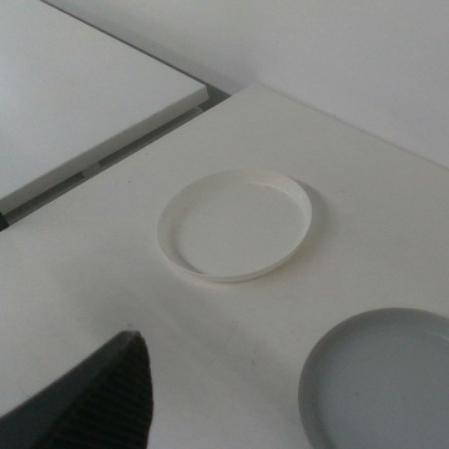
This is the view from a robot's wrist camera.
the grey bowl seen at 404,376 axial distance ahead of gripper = 33.5 cm
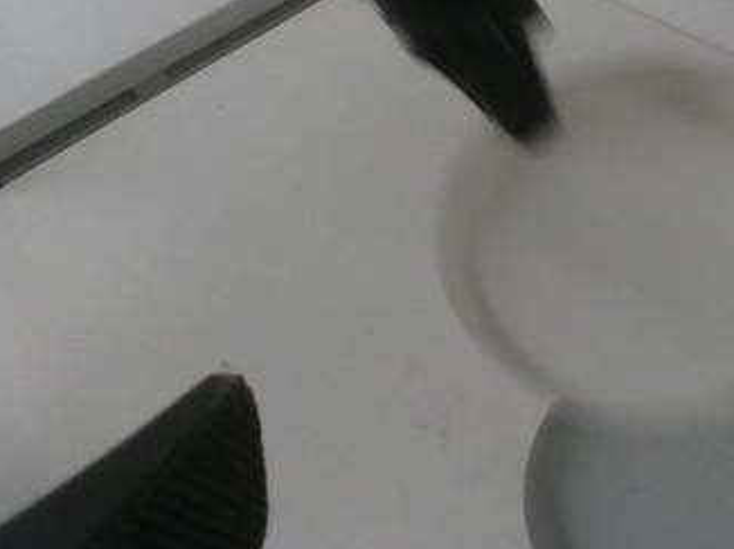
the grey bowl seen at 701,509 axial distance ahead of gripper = 30.8 cm
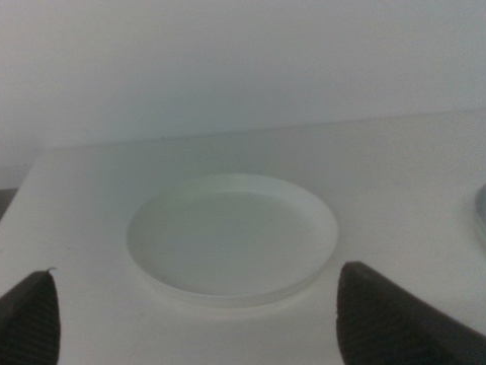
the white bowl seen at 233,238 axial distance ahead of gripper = 26.3 cm
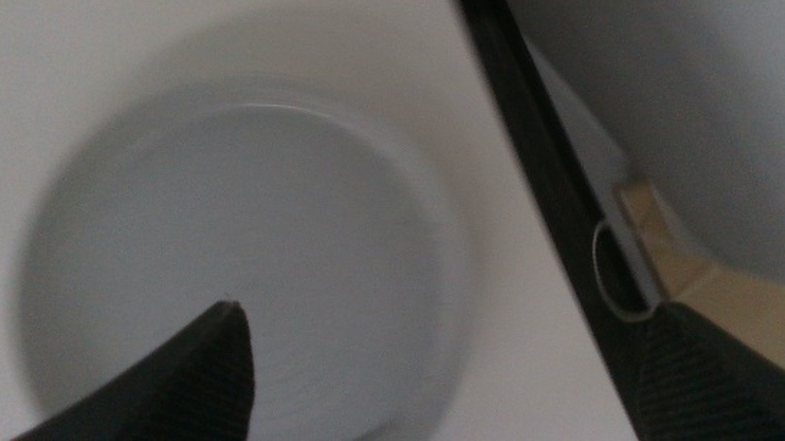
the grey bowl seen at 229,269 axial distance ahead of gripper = 15.1 cm
